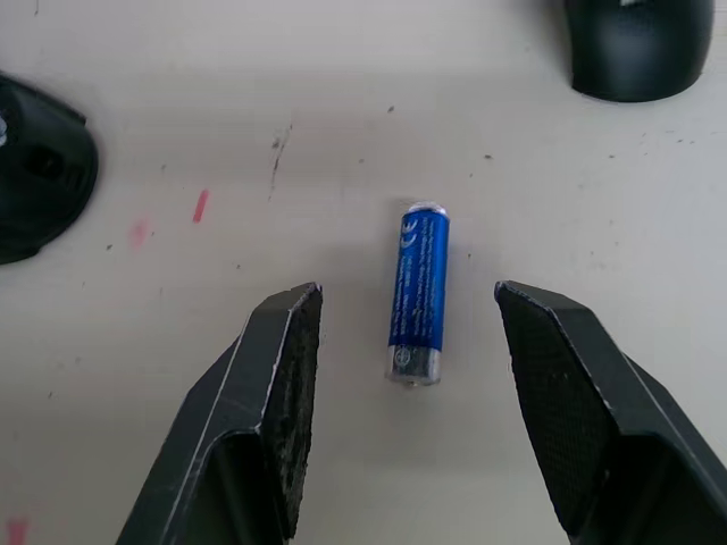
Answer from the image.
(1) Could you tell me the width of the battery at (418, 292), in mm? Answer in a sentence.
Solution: From the image, the width of the battery at (418, 292) is estimated at 13 mm.
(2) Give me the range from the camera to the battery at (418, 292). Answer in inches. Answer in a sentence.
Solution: The battery at (418, 292) sits 4.6 in from the camera.
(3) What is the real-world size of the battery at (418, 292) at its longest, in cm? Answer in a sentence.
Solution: End to end, the battery at (418, 292) spans about 4.9 cm.
